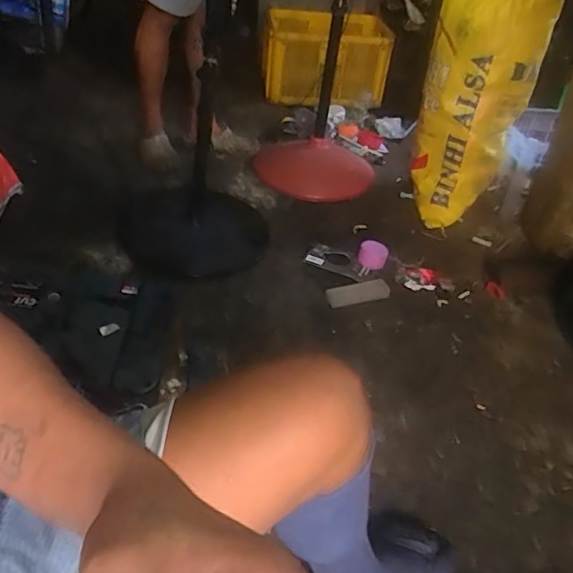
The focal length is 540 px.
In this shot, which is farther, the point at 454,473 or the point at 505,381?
the point at 505,381

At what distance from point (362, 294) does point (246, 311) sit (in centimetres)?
28.3

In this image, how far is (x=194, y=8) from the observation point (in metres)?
1.312

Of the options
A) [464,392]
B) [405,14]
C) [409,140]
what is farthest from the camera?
[405,14]

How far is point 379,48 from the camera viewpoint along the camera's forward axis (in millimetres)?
2075

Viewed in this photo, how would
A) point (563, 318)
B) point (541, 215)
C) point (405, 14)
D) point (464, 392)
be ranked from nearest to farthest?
point (464, 392) < point (563, 318) < point (541, 215) < point (405, 14)

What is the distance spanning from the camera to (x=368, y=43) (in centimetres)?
210.1

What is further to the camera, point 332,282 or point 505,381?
point 332,282

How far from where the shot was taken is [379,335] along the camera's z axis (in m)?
1.231

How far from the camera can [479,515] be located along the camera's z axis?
3.113 ft

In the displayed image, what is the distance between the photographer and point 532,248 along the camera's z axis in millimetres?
1526

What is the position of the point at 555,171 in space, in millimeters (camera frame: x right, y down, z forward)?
(749, -320, 1502)

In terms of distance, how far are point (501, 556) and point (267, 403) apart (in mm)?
694

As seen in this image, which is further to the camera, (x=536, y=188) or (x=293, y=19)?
(x=293, y=19)

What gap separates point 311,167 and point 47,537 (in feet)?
5.004

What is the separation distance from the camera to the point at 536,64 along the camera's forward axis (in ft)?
4.418

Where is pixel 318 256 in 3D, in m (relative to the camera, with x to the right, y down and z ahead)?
(0.083, -0.080, 1.400)

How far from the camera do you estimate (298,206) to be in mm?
1567

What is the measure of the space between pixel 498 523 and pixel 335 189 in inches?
42.84

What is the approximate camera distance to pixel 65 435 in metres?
0.263

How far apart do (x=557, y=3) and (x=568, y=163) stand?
398mm

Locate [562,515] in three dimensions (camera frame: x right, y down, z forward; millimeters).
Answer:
(472, 391, 948)

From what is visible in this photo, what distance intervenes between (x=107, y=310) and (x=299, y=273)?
528 millimetres
